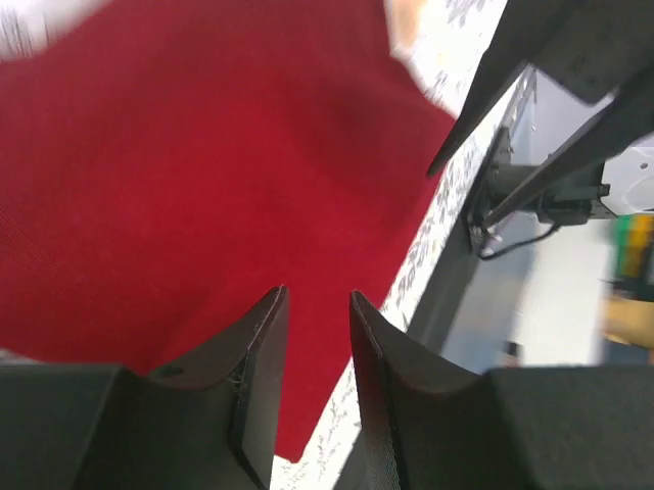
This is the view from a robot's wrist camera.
- In the direction the gripper is pointing, how far off is the red cloth near (205,153) (m)? Just the number.
= 0.061
- do i go right to grab the red cloth near (205,153)? Answer yes or no.
= No
